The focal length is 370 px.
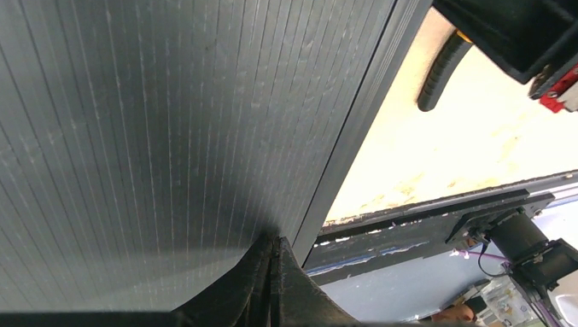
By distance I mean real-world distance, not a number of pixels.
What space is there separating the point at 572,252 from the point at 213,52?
1.845 feet

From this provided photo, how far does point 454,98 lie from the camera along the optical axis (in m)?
0.30

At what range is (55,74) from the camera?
73mm

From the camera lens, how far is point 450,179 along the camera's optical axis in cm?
41.1

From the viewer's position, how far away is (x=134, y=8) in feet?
0.23

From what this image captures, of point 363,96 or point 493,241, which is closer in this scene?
point 363,96

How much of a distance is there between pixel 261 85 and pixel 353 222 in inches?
13.01

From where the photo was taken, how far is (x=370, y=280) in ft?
1.82

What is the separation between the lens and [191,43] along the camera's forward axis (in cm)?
7.8

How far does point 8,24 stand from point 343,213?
1.112 feet

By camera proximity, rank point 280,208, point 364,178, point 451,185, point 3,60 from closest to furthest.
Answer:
point 3,60 → point 280,208 → point 364,178 → point 451,185

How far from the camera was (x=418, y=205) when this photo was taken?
17.00 inches

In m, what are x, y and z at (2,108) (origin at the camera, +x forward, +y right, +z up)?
(0.074, -0.057, 0.011)

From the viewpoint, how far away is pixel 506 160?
430 millimetres

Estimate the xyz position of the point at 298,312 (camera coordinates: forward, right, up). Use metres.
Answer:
(0.073, 0.002, -0.030)

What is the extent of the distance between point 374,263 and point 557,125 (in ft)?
0.90

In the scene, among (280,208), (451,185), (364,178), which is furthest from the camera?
(451,185)

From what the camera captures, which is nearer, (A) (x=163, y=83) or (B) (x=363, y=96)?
(A) (x=163, y=83)

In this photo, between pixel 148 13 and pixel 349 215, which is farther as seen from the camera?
pixel 349 215

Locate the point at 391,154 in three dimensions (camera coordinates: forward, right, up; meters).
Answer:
(0.325, 0.091, 0.007)

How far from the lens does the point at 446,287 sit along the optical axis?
80.6 centimetres

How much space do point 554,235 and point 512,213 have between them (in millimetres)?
352

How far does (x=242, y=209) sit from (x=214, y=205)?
12 millimetres
